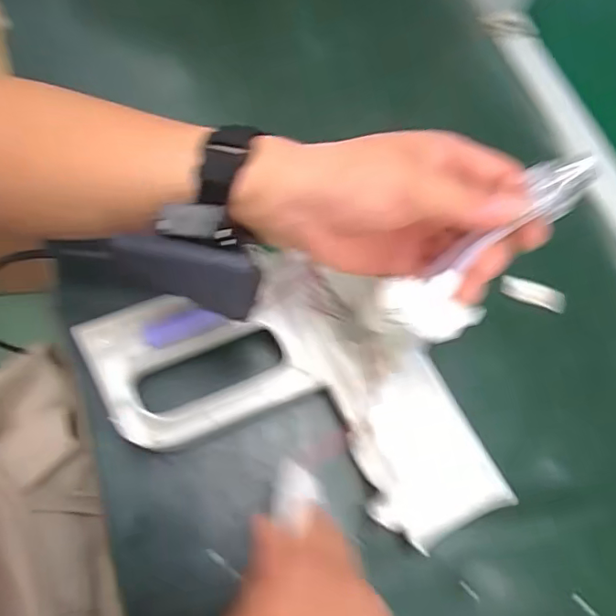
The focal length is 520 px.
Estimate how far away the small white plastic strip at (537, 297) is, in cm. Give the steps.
Edges: (500, 283), (566, 304)
True size ≈ 5.0 cm
Size in pixels = sqrt((566 - 500)^2 + (304 - 283)^2) = 69 px
Depth = focal length * true size / size in pixels = 520 * 5.0 / 69 = 37.7 cm
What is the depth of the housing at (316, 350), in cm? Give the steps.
Edges: (71, 330), (518, 500)
True size ≈ 29.3 cm
Size in pixels = sqrt((518 - 71)^2 + (500 - 330)^2) = 478 px
Depth = focal length * true size / size in pixels = 520 * 29.3 / 478 = 31.9 cm
